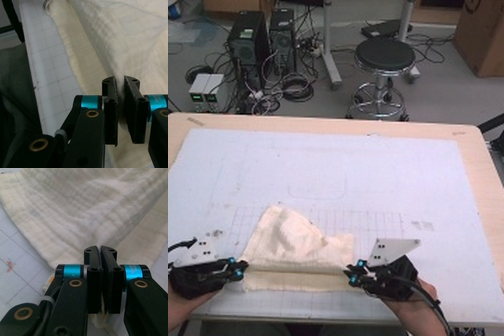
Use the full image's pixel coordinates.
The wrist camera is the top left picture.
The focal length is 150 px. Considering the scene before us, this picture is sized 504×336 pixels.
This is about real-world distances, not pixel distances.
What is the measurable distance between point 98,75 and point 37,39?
0.112 metres

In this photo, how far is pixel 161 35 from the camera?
178 mm

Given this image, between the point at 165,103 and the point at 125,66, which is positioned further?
the point at 125,66

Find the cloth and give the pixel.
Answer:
(137,34)

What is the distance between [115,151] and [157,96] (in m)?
0.073

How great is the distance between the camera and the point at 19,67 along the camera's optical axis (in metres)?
0.306

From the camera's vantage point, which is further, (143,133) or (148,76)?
(148,76)

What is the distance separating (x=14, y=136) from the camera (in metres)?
0.255

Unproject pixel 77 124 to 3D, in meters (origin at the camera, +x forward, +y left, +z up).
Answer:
(0.062, 0.002, -0.016)

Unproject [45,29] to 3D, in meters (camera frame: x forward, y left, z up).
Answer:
(0.238, 0.058, 0.083)

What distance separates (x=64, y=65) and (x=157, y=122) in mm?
148

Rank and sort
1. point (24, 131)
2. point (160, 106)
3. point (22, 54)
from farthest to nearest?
point (22, 54) → point (24, 131) → point (160, 106)

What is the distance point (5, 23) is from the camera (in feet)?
4.452

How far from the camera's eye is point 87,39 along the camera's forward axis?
0.675 ft

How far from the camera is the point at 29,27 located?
0.247 m

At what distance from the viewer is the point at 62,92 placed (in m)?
0.172

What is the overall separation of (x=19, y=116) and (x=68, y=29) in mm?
167

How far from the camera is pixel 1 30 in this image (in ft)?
4.280
